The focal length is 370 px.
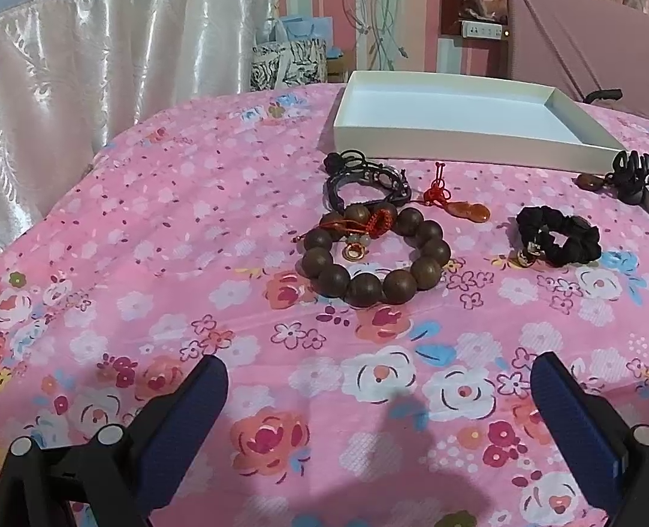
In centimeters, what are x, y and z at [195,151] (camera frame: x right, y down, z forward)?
(-14.6, -12.1, 37.9)

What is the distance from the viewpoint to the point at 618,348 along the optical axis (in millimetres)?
160

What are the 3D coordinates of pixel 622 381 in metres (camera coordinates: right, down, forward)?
(0.156, 0.066, 0.143)

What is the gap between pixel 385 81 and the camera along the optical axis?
1.668ft

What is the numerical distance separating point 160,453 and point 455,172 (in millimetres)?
325

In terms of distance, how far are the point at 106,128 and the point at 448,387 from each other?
55.7cm

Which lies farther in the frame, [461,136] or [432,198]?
[461,136]

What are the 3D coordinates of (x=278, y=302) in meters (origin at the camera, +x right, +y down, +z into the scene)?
(-0.028, 0.023, 0.222)

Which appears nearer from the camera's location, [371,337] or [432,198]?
[371,337]

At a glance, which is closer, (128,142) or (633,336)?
(633,336)

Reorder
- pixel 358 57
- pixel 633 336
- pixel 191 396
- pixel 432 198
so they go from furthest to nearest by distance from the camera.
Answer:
pixel 358 57 → pixel 432 198 → pixel 633 336 → pixel 191 396

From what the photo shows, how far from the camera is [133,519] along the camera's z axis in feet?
0.150

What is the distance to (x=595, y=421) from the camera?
62 millimetres

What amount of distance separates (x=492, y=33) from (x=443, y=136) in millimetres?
1052

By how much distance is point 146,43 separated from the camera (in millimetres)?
483

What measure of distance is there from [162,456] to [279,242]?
7.96 inches

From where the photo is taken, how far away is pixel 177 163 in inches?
14.11

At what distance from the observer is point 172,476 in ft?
0.237

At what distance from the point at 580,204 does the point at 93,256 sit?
0.431m

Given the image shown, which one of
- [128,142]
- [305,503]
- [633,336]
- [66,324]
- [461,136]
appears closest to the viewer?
[305,503]

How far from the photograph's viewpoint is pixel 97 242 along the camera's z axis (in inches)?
10.92

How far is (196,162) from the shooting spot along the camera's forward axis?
13.99 inches

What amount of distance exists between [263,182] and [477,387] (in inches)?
9.99
